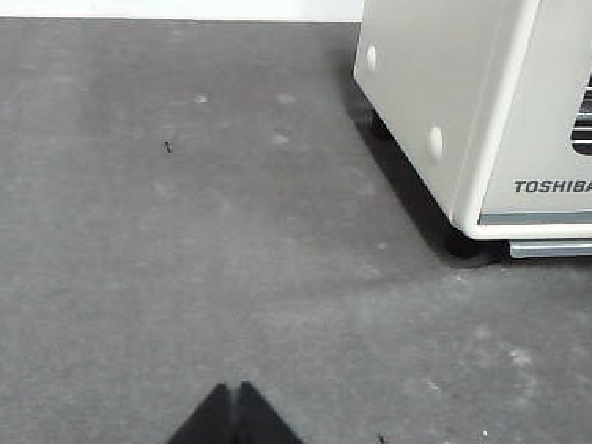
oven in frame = yes
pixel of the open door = not in view
